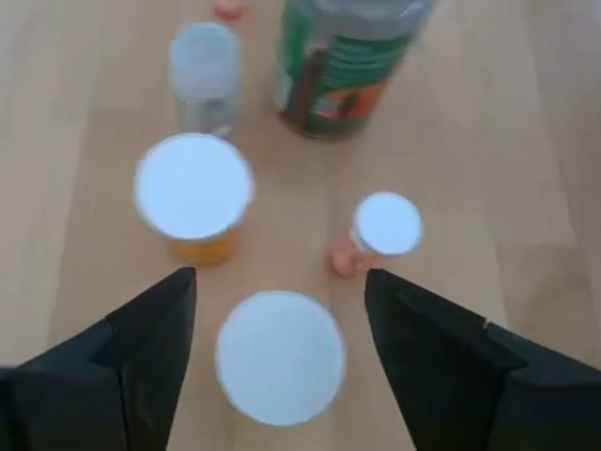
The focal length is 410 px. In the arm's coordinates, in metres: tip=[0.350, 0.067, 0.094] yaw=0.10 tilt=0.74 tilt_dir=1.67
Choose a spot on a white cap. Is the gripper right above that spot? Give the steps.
White cap: pixel (281, 357)
Where the gripper would land: (275, 318)
Offset right in the picture ≈ 0.002 m
Offset up in the picture ≈ -0.013 m
Picture right, in the arm's axes = (cos(yaw), sin(yaw)) = (cos(0.10), sin(0.10)) = (0.995, 0.100)
Picture up, in the arm's axes = (-sin(yaw), cos(yaw)) = (-0.100, 0.995)
Move = offset right × picture right + offset up × picture up = 0.002 × (0.995, 0.100) + (-0.013) × (-0.100, 0.995) = (0.003, -0.013) m
New position = tip + move = (0.350, 0.067) + (0.003, -0.013) = (0.353, 0.054) m
Distance to move = √(0.003² + (-0.013)²) = 0.013 m
Lined up (within 0.02 m)? 0.013 < 0.02, so yes
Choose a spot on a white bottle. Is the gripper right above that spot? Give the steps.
White bottle: pixel (205, 45)
Where the gripper would land: (275, 318)
Offset right in the picture ≈ -0.029 m
Offset up in the picture ≈ 0.122 m
Picture right, in the arm's axes = (cos(yaw), sin(yaw)) = (cos(0.10), sin(0.10)) = (0.995, 0.100)
Picture up, in the arm's axes = (-sin(yaw), cos(yaw)) = (-0.100, 0.995)
Move = offset right × picture right + offset up × picture up = -0.029 × (0.995, 0.100) + 0.122 × (-0.100, 0.995) = (-0.041, 0.118) m
New position = tip + move = (0.350, 0.067) + (-0.041, 0.118) = (0.309, 0.185) m
Distance to move = √((-0.041)² + 0.118²) = 0.125 m
Lined up (within 0.02 m)? 0.125 ≥ 0.02, so no
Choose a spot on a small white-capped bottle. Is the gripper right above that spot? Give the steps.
Small white-capped bottle: pixel (385, 237)
Where the gripper would land: (275, 318)
Offset right in the picture ≈ 0.044 m
Offset up in the picture ≈ 0.033 m
Picture right, in the arm's axes = (cos(yaw), sin(yaw)) = (cos(0.10), sin(0.10)) = (0.995, 0.100)
Picture up, in the arm's axes = (-sin(yaw), cos(yaw)) = (-0.100, 0.995)
Move = offset right × picture right + offset up × picture up = 0.044 × (0.995, 0.100) + 0.033 × (-0.100, 0.995) = (0.040, 0.037) m
New position = tip + move = (0.350, 0.067) + (0.040, 0.037) = (0.390, 0.104) m
Distance to move = √(0.040² + 0.037²) = 0.054 m
Lined up (within 0.02 m)? 0.054 ≥ 0.02, so no
